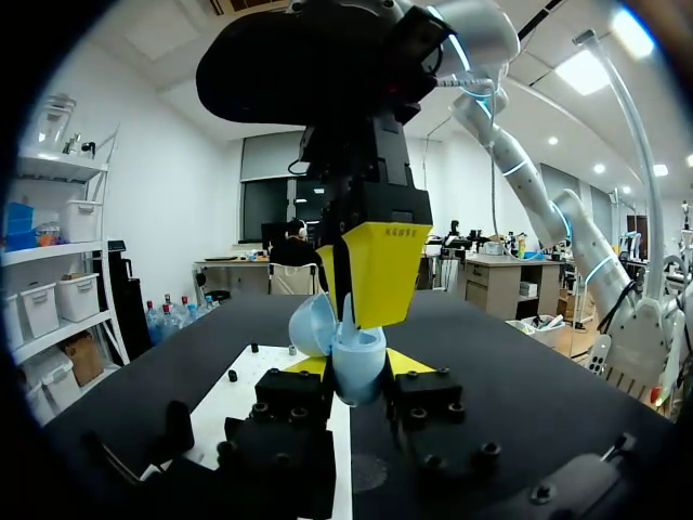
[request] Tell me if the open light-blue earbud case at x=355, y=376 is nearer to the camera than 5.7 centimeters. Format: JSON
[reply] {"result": false}
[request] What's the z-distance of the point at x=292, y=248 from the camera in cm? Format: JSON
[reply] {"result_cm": 175.5}
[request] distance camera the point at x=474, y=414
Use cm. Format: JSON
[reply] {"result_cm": 16.8}
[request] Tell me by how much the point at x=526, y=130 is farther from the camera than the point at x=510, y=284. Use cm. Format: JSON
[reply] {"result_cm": 38.8}
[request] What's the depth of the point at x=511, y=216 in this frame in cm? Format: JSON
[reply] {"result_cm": 267.7}
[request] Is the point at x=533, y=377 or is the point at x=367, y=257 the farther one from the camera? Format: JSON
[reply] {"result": "point at x=533, y=377"}
